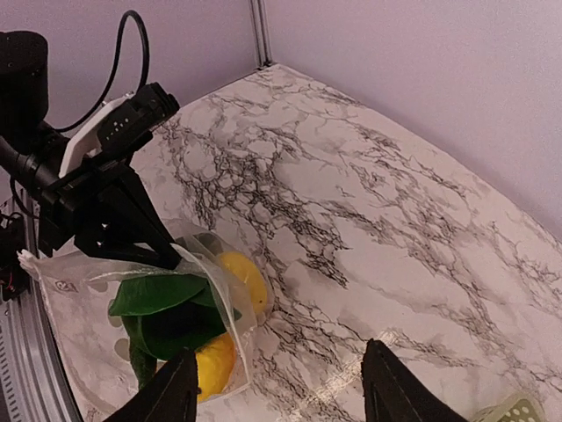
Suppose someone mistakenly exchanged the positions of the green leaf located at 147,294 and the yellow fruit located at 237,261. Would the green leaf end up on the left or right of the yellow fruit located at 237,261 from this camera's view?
right
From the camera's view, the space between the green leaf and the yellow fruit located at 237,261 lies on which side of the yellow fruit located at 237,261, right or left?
left
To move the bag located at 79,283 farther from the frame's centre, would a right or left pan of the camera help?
right
